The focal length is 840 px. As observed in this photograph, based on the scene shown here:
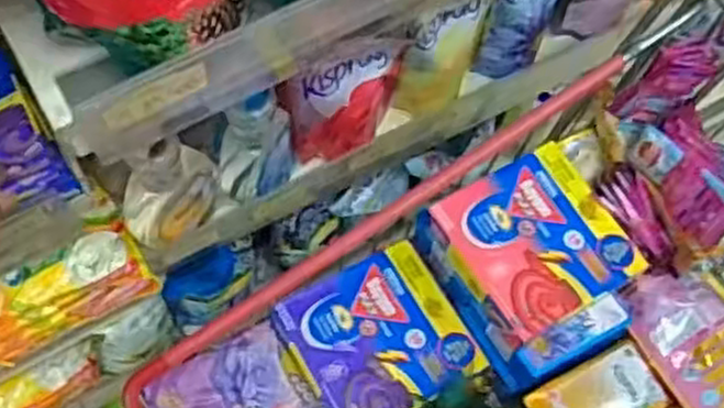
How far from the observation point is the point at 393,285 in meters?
0.732

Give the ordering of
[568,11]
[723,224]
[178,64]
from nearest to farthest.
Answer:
[178,64] < [723,224] < [568,11]

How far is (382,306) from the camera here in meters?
0.724

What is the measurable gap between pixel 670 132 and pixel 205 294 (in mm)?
476

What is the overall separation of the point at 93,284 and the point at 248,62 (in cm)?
28.9

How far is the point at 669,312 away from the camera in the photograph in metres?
0.714

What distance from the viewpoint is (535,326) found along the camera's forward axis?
0.655 metres

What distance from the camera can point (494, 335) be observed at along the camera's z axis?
69.4cm

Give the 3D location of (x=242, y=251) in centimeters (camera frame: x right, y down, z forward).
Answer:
(-13.0, 5.1, 91.2)

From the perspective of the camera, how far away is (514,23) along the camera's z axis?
2.529 ft

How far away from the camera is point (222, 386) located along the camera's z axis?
697mm

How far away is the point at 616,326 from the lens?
2.268 ft

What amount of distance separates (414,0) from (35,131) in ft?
0.922

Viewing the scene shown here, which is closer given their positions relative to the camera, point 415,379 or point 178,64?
point 178,64

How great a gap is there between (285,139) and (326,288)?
0.136 meters

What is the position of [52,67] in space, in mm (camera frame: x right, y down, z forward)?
(-197, -87, 537)

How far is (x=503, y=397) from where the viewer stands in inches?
27.30

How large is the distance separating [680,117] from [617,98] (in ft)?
0.213

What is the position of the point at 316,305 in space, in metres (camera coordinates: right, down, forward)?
(-0.039, 0.087, 0.724)

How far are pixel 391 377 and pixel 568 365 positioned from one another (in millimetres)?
146

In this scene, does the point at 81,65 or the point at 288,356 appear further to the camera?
the point at 288,356

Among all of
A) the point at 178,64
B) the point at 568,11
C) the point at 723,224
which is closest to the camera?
the point at 178,64

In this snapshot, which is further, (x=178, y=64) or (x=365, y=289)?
(x=365, y=289)
